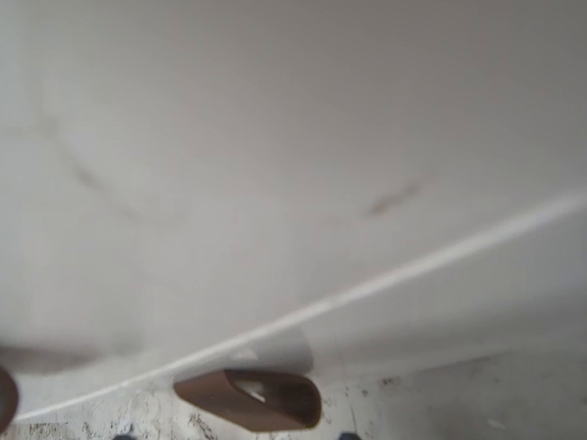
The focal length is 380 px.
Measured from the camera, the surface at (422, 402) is 115 mm away.
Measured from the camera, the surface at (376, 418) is 121 mm away.
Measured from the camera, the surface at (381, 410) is 121 mm away.
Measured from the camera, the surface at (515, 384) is 104 mm away.
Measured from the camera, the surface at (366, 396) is 125 mm away.
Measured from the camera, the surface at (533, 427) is 100 mm away.
